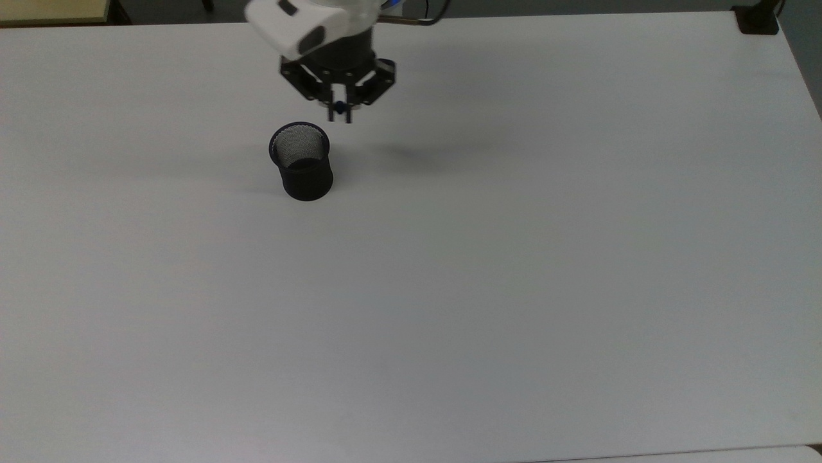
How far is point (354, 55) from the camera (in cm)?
58.8
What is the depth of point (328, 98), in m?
0.68
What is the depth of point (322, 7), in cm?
51.3
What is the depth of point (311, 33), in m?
0.52
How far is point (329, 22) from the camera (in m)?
0.52
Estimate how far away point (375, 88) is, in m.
0.66
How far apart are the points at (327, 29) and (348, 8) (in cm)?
2.8
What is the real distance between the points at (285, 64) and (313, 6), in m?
0.14
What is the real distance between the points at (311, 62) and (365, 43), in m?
0.08
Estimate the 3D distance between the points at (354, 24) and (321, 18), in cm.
3.9
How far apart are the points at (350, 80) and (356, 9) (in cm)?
12.2
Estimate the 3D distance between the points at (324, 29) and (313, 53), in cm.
6.6
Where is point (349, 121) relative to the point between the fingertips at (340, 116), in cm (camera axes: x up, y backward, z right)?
-0.8, 0.9, 1.2
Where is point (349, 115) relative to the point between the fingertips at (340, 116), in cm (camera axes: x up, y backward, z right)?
-0.3, 1.9, 1.3
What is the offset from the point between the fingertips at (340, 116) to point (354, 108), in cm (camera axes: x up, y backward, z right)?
0.4, 2.5, 2.0
